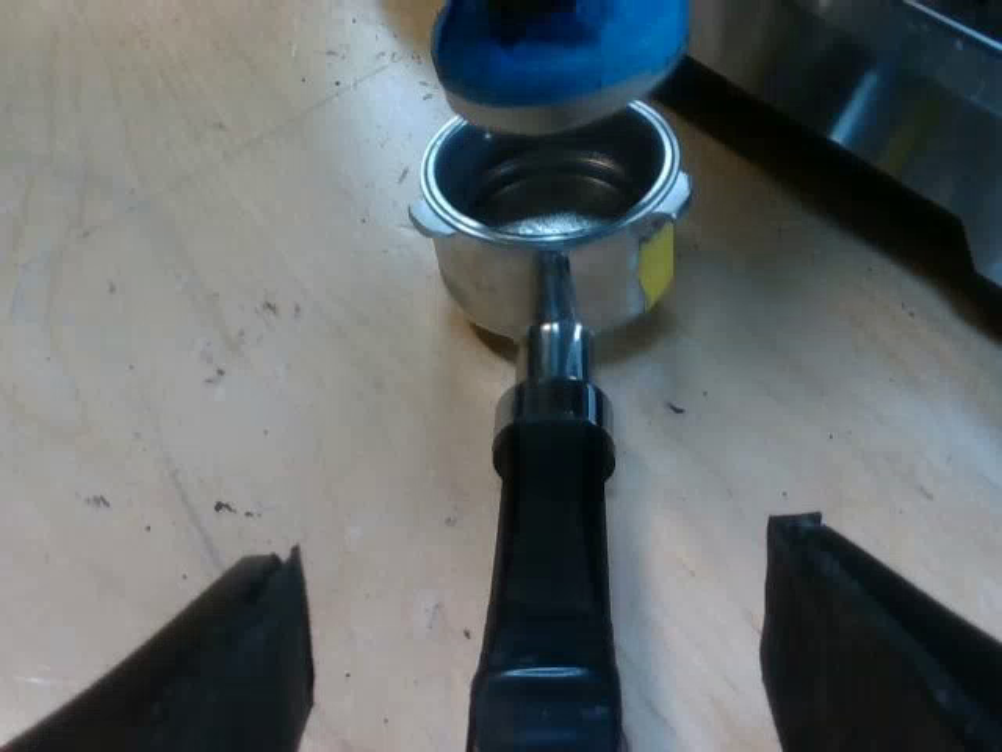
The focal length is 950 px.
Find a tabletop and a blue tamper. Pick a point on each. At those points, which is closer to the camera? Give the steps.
Tabletop: at (188, 235), depth ≈ 25.9 cm
Blue tamper: at (556, 57), depth ≈ 17.2 cm
Depths: 17.2 < 25.9
Closer: blue tamper
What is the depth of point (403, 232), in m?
0.260
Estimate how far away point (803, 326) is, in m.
0.242
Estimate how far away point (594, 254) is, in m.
0.204
